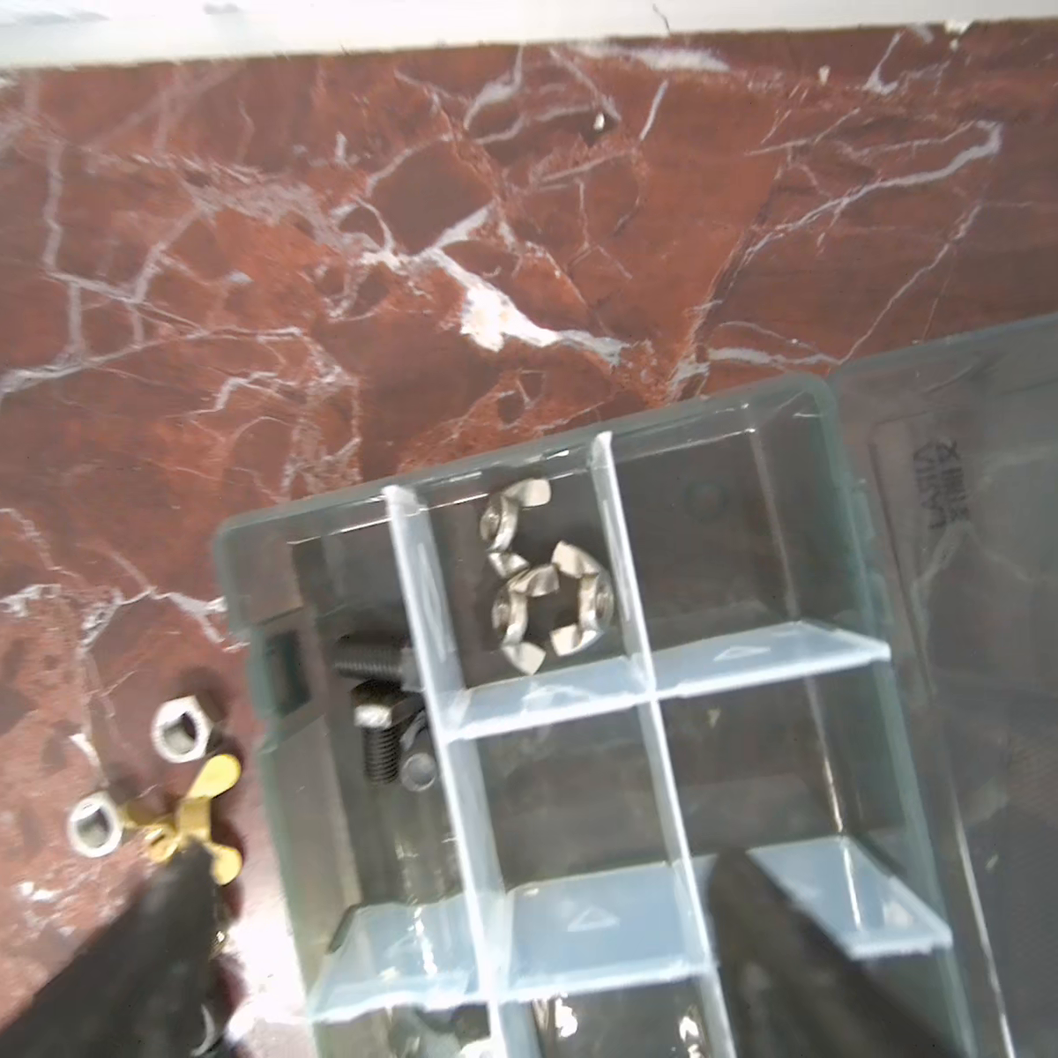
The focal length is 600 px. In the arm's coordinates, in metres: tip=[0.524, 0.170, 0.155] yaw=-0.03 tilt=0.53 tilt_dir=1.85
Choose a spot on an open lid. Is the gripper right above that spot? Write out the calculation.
Open lid: at (941, 486)
Spot straight below the gripper: (499, 722)
Offset right in the picture ≈ 0.153 m
Offset up in the picture ≈ 0.071 m
Picture right, in the arm's axes = (cos(yaw), sin(yaw)) = (cos(-0.03), sin(-0.03)) = (1.000, -0.030)
Picture up, in the arm's axes = (-sin(yaw), cos(yaw)) = (0.030, 1.000)
Move = offset right · picture right + offset up · picture up = 0.153 · (1.000, -0.030) + 0.071 · (0.030, 1.000) = (0.155, 0.066) m
New position = tip + move = (0.524, 0.170) + (0.155, 0.066) = (0.679, 0.236) m
Distance to move = √(0.155² + 0.066²) = 0.168 m
Lined up (within 0.02 m)? 0.168 ≥ 0.02, so no
